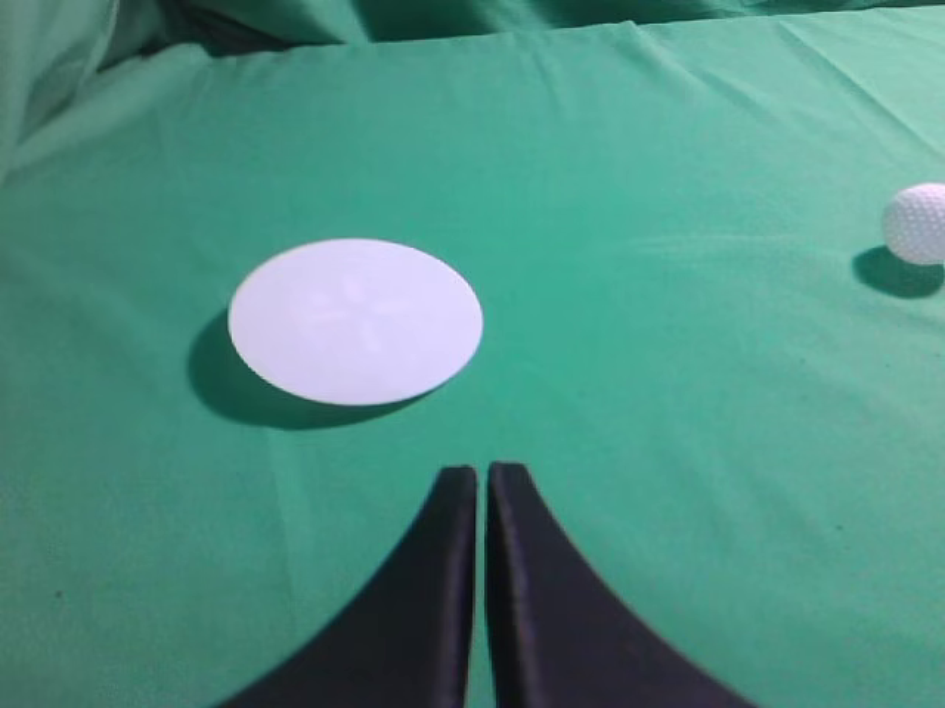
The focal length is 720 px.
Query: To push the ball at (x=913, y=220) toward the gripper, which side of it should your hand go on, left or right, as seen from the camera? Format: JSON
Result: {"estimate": "right"}
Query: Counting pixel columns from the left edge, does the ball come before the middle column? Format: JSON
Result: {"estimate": "no"}
